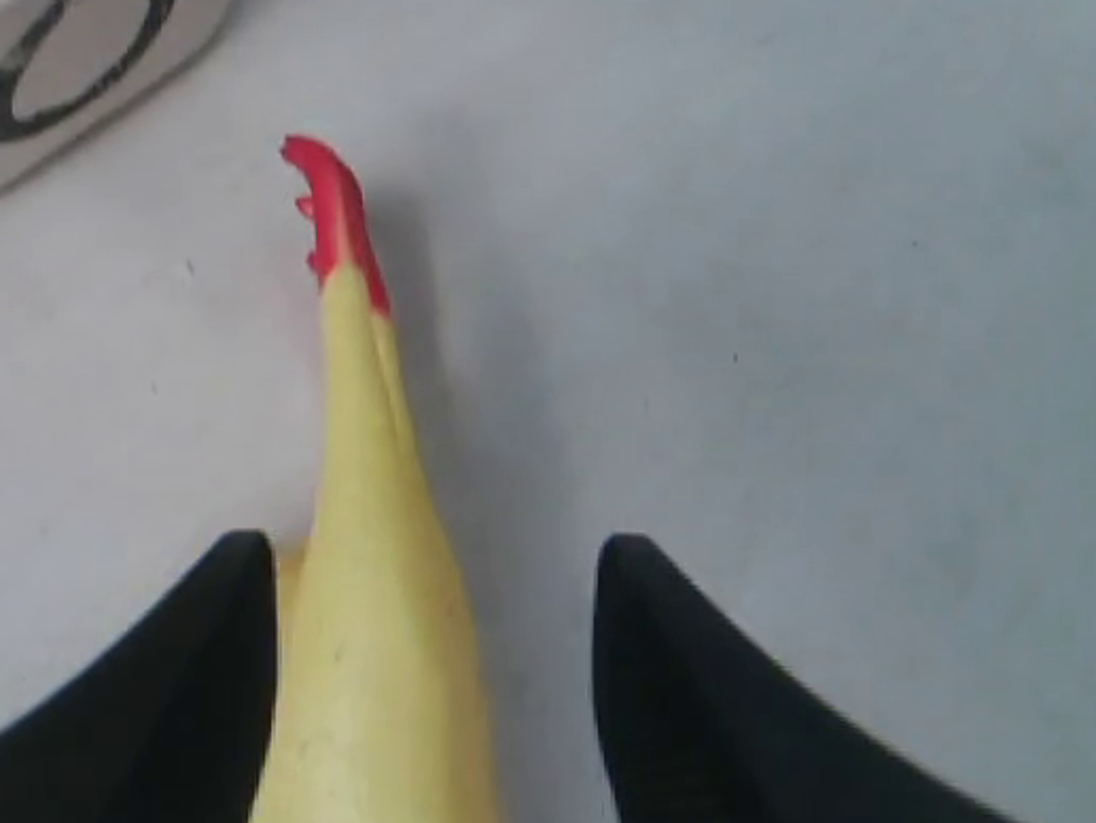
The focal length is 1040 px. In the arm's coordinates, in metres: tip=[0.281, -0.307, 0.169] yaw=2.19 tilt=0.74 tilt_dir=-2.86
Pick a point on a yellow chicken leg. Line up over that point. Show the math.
Yellow chicken leg: at (382, 609)
Where the gripper would land: (240, 656)
Error right in the image ≈ 0.018 m
Error up in the image ≈ 0.007 m
Image right, in the arm's axes = (cos(yaw), sin(yaw)) = (cos(2.19), sin(2.19)) = (-0.580, 0.814)
Image up, in the arm's axes = (-sin(yaw), cos(yaw)) = (-0.814, -0.580)
Move = error right × image right + error up × image up = 0.018 × (-0.580, 0.814) + 0.007 × (-0.814, -0.580) = (-0.016, 0.011) m
Goal = tip + move = (0.281, -0.307) + (-0.016, 0.011) = (0.265, -0.296) m
Distance to move = √((-0.016)² + 0.011²) = 0.019 m
Lined up before moving (within 0.02 m)? 0.019 < 0.02, so yes
